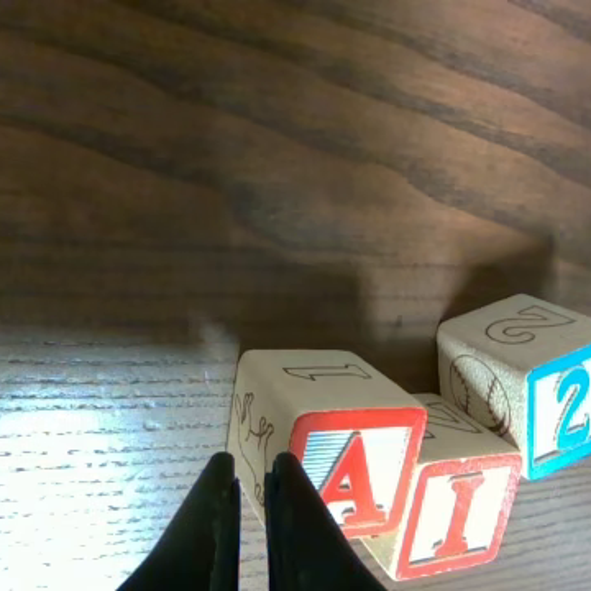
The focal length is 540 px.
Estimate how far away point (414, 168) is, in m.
0.121
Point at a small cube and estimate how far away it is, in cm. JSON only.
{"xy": [447, 536], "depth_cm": 11.6}
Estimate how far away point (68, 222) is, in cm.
10.0
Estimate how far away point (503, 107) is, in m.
0.125
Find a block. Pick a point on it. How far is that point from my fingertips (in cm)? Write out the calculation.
Where the fingertips would meet: at (243, 484), depth ≈ 9.5 cm
Block: at (531, 358), depth ≈ 11.3 cm
Ahead = object depth − fingertip depth = 11.3 − 9.5 = 1.8 cm
Right of the fingertips ≈ 6.1 cm
Down from the fingertips ≈ -2.0 cm
Distance = √(ahead² + right² + down²) = √(1.8² + 6.1² + (-2.0)²) = 6.7 cm
